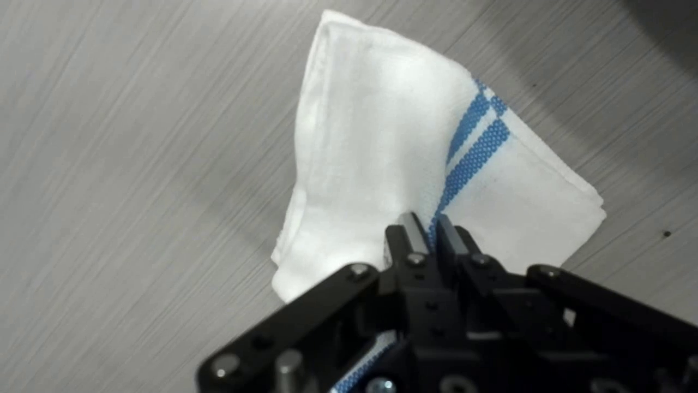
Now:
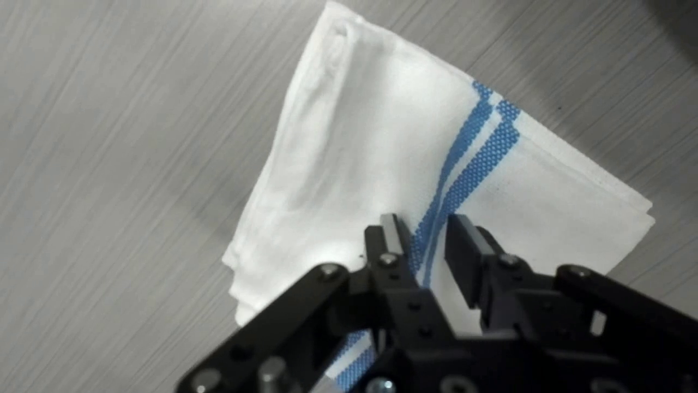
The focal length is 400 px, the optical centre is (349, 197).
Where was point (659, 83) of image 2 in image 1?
[625, 62]
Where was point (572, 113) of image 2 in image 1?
[546, 89]
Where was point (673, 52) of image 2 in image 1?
[638, 32]
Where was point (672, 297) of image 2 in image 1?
[638, 264]
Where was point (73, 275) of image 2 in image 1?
[77, 245]
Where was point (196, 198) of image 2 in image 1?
[194, 170]
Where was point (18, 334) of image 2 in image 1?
[23, 303]
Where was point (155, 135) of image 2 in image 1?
[155, 110]
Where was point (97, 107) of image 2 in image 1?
[100, 82]
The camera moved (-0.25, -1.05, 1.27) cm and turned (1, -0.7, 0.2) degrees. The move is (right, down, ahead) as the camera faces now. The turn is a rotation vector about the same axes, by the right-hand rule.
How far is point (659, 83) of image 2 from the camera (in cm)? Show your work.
In image 1: (625, 62)
Lens distortion: small
Without the rotation = (625, 62) rotated by (-1, 0.7, -0.2) degrees = (630, 68)
Disparity in x = 630 - 659 = -29 px
Pixels from centre = 630 - 349 = 281 px
Depth = (focal length * move right - pixels from centre * move ahead) / disparity = (400 * (-0.25) - 281 * 1.27) / (-29) = (-100 - 356.87) / (-29) = -456.87 / (-29) = 15.8 cm
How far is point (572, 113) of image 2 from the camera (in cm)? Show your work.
In image 1: (546, 89)
Lens distortion: small
Without the rotation = (546, 89) rotated by (-1, 0.7, -0.2) degrees = (551, 95)
Disparity in x = 551 - 572 = -21 px
Pixels from centre = 551 - 349 = 202 px
Depth = (focal length * move right - pixels from centre * move ahead) / disparity = (400 * (-0.25) - 202 * 1.27) / (-21) = (-100 - 256.54) / (-21) = -356.54 / (-21) = 17.0 cm
